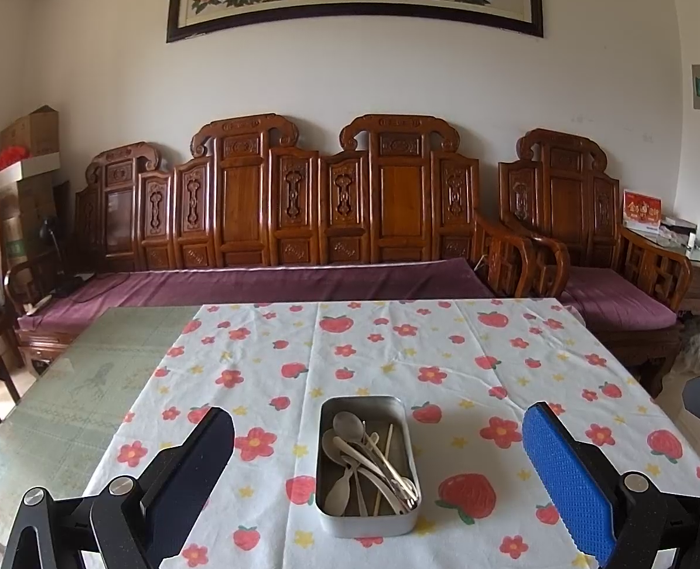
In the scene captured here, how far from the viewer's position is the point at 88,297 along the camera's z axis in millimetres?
1299

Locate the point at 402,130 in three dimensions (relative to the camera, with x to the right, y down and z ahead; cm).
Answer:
(21.9, -67.2, 146.2)

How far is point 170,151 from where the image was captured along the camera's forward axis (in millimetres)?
1542

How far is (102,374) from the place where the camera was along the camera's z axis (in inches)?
25.77

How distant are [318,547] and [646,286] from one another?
1.664 meters

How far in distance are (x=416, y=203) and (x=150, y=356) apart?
1206 millimetres

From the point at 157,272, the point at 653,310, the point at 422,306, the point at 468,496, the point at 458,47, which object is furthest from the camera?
the point at 157,272

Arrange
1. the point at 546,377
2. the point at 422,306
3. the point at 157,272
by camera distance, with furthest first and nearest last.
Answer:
1. the point at 157,272
2. the point at 422,306
3. the point at 546,377

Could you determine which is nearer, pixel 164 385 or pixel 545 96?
pixel 164 385

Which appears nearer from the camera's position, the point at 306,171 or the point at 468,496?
the point at 468,496

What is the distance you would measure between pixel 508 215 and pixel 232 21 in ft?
5.220

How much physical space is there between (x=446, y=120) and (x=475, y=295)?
0.823 metres

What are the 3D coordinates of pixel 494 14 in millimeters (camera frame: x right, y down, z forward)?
(630, -1276, 1232)

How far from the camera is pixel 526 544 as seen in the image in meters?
0.311

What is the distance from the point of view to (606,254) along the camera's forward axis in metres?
1.493

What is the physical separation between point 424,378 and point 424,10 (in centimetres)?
155.7

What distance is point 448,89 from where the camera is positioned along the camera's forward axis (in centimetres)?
142.1

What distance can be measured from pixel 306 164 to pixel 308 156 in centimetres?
3.8

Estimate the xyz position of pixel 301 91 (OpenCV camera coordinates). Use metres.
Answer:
(-0.228, -0.867, 1.450)

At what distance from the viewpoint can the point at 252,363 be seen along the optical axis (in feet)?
2.305

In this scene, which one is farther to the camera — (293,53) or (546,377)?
(293,53)

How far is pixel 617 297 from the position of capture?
1.124 metres

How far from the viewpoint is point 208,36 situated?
1339 mm
